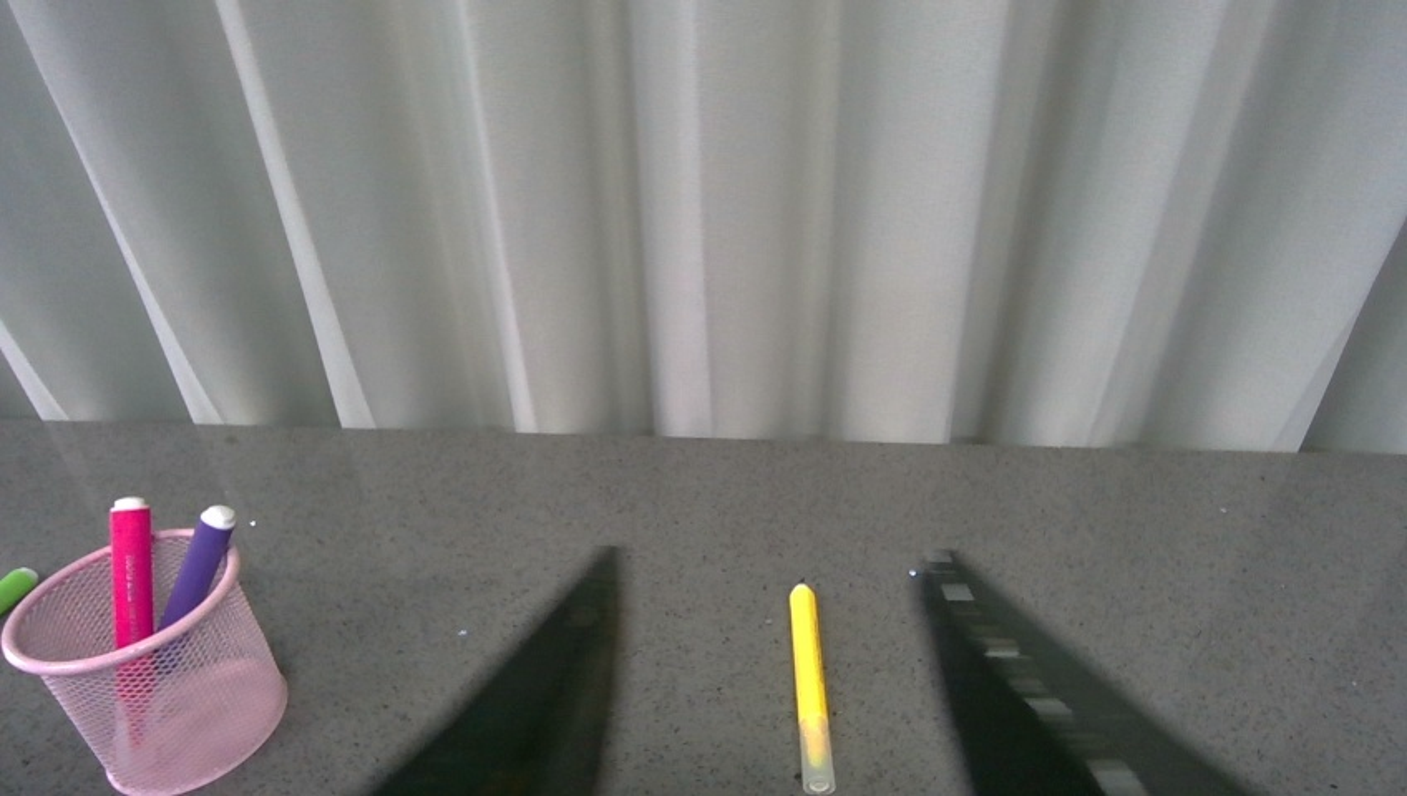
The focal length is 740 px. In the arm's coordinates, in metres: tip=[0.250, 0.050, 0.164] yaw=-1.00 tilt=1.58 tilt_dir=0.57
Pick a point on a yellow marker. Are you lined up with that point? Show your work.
Yellow marker: pixel (808, 680)
Where the gripper would land, going straight down: below the image
Error right in the image ≈ 0.025 m
Error up in the image ≈ 0.191 m
Image right, in the arm's axes = (cos(yaw), sin(yaw)) = (cos(-1.00), sin(-1.00)) = (0.540, -0.841)
Image up, in the arm's axes = (-sin(yaw), cos(yaw)) = (0.841, 0.540)
Move = error right * image right + error up * image up = 0.025 * (0.540, -0.841) + 0.191 * (0.841, 0.540) = (0.174, 0.082) m
Target = tip + move = (0.250, 0.050) + (0.174, 0.082) = (0.424, 0.132) m
Length of the move = sqrt(0.174^2 + 0.082^2) = 0.192 m
Lined up (within 0.02 m)? 0.192 >= 0.02, so no
